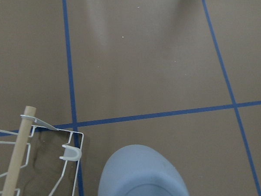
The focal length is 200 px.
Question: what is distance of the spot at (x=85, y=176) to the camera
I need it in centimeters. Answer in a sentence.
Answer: The depth of the spot at (x=85, y=176) is 42.8 centimeters.

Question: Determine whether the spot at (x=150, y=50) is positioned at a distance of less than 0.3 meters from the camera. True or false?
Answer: false

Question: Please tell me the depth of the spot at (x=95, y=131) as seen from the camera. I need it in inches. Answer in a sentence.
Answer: The spot at (x=95, y=131) sits 18.0 inches from the camera.

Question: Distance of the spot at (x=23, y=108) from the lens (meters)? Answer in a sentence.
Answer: Seen from the camera, the spot at (x=23, y=108) lies at a depth of 0.442 meters.

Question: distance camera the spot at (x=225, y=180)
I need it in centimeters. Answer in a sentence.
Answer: From the lens, the spot at (x=225, y=180) is about 47.6 centimeters away.

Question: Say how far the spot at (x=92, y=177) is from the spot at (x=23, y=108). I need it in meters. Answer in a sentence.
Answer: The spot at (x=92, y=177) and the spot at (x=23, y=108) are 0.213 meters apart.

